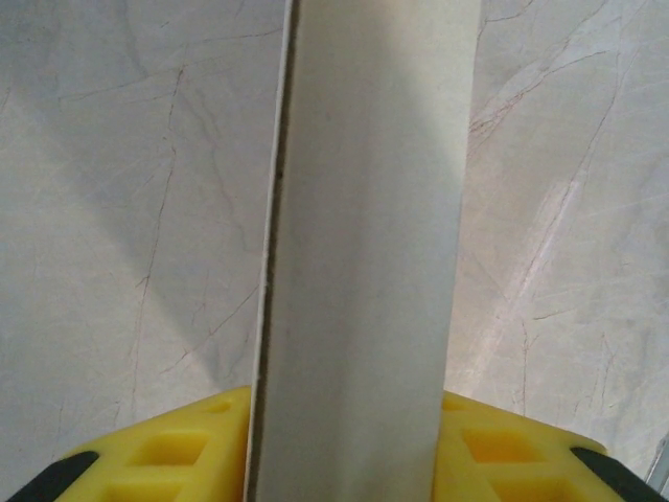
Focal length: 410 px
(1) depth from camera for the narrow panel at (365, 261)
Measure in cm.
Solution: ~6.4cm
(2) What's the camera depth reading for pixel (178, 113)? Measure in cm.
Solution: ~18.9cm
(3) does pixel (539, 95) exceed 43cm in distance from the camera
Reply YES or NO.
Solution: NO
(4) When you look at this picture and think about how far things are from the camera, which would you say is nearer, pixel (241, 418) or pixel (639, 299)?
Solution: Pixel (241, 418)
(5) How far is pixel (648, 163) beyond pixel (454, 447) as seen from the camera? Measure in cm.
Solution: ~12.5cm
